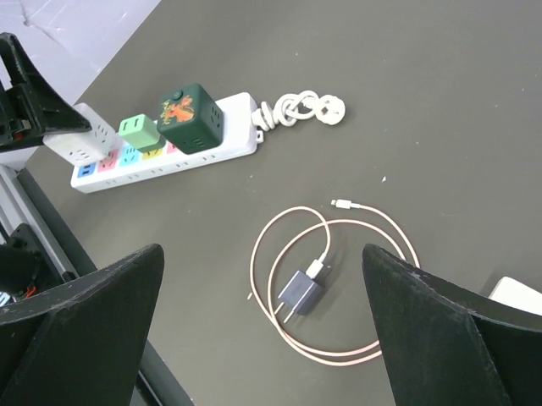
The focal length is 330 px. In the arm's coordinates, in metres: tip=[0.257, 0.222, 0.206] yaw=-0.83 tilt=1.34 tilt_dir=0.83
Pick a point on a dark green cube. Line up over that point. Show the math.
Dark green cube: pixel (190, 122)
Spot straight below the gripper: (341, 310)
Error right in the image: about -0.128 m
Error up in the image: about 0.193 m
Image right, in the arm's axes = (cos(yaw), sin(yaw)) = (cos(-0.83), sin(-0.83)) = (0.675, -0.738)
Image up, in the arm's axes = (-sin(yaw), cos(yaw)) = (0.738, 0.675)
Move = error right * image right + error up * image up = -0.128 * (0.675, -0.738) + 0.193 * (0.738, 0.675) = (0.056, 0.225) m
New position = tip + move = (0.257, 0.222) + (0.056, 0.225) = (0.313, 0.447) m
Distance to move = sqrt(0.056^2 + 0.225^2) = 0.232 m
Lined up already (within 0.02 m)? 0.232 >= 0.02, so no
